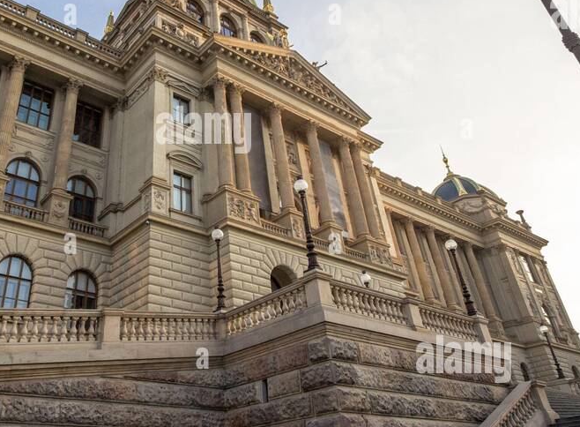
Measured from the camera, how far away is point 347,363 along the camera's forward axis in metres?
11.9

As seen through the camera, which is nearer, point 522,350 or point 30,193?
point 30,193

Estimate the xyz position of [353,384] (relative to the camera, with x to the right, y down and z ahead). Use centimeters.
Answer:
(122, 357, 1171)

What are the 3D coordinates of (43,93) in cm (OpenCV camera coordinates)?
(-1297, -632, 2511)

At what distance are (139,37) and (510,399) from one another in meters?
22.3

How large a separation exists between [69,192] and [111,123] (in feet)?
17.9

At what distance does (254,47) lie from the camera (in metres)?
28.8

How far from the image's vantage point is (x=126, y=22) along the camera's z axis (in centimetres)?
3594

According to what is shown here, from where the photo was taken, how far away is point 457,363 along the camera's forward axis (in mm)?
14803

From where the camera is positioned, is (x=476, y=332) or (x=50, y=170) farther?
(x=50, y=170)

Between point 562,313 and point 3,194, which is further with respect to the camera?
point 562,313

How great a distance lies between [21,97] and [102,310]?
57.1 feet

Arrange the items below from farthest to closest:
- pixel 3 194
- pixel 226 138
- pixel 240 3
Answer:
pixel 240 3, pixel 226 138, pixel 3 194

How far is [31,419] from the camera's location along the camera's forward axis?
10.00 m

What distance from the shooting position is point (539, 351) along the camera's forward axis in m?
46.6

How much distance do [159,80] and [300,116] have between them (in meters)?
8.82

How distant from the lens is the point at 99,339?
11.6m

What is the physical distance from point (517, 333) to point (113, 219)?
38.8 metres

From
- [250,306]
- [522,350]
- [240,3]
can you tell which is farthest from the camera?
[522,350]

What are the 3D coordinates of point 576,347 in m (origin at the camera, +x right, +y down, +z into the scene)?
(24.33, 11.33, 51.29)

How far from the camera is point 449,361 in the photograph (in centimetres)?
1465

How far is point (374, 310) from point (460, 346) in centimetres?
285

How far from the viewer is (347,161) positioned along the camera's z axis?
3157 cm
